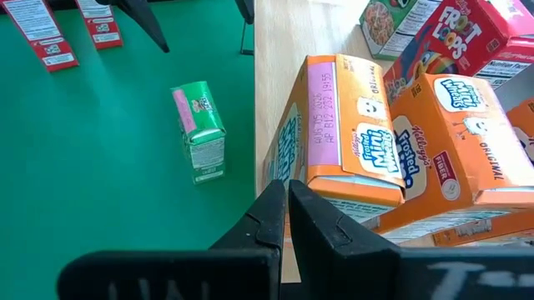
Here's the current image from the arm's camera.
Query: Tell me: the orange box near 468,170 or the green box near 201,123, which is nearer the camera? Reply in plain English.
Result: Between the orange box near 468,170 and the green box near 201,123, the one more in the foreground is the orange box.
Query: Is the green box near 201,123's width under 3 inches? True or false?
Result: True.
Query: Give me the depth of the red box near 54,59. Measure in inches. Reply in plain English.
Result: The depth of the red box near 54,59 is 15.5 inches.
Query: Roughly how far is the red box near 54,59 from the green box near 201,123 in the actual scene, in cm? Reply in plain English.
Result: Straight-line distance, the red box near 54,59 to the green box near 201,123: 29.4 centimetres.
